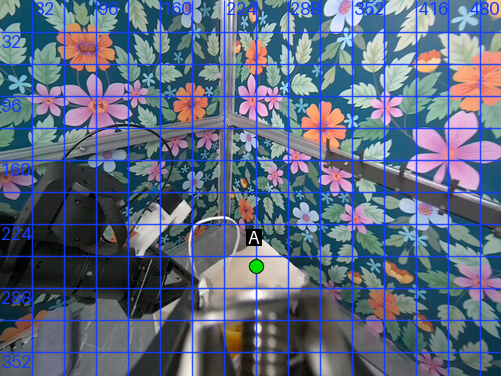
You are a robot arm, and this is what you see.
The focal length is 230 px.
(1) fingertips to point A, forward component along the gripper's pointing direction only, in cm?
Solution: 26.9 cm
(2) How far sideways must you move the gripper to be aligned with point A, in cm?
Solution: right by 2.0 cm
